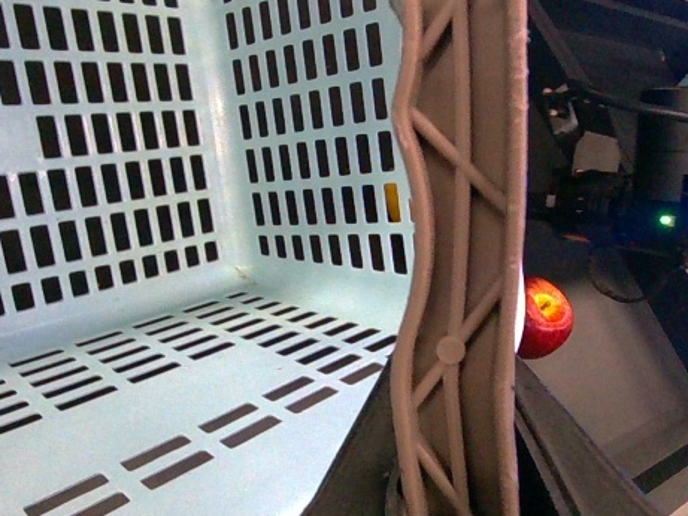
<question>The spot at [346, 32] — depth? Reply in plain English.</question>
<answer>0.290 metres.</answer>
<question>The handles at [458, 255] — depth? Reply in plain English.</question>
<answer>0.070 metres.</answer>
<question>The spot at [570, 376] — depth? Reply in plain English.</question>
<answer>0.622 metres.</answer>
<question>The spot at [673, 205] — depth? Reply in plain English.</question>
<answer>0.373 metres.</answer>
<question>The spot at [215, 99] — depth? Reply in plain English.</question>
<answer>0.353 metres.</answer>
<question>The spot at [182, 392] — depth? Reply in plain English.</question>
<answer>0.249 metres.</answer>
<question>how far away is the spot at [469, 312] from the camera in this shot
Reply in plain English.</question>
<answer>Depth: 0.071 metres.</answer>
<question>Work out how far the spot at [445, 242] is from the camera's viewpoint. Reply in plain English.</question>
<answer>Maybe 0.071 metres.</answer>
